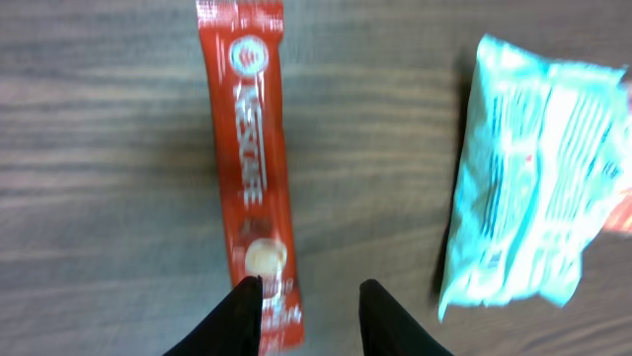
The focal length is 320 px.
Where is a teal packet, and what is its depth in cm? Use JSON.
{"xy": [545, 166], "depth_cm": 14.5}
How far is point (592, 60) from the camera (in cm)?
17.4
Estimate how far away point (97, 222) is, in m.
0.13
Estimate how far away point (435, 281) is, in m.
0.17
